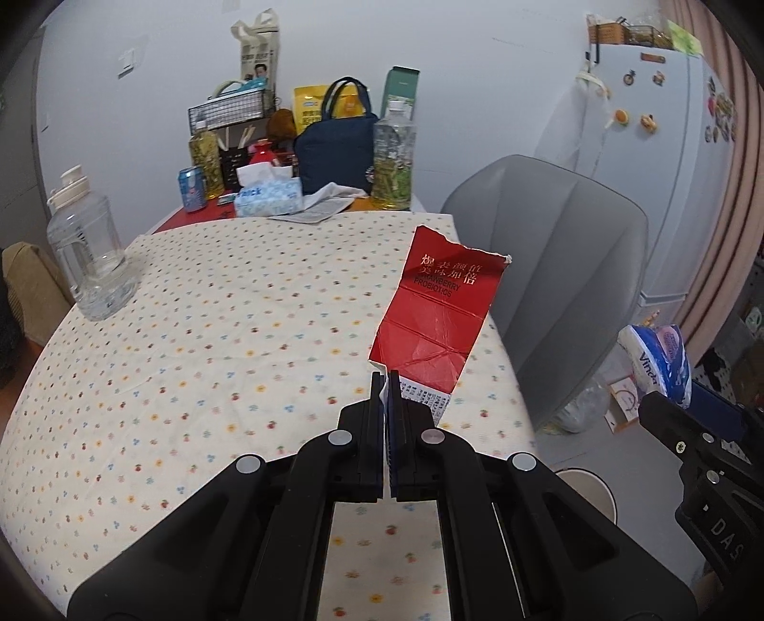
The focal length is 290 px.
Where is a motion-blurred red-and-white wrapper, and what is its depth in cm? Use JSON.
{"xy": [433, 320], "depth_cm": 14.1}
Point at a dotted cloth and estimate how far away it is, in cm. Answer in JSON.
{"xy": [239, 346], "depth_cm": 28.1}
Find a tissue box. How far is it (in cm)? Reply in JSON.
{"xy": [274, 197], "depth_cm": 52.3}
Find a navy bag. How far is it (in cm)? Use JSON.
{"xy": [335, 149], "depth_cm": 58.3}
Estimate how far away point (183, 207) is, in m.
0.662
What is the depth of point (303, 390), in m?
0.246
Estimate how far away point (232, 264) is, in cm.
40.8
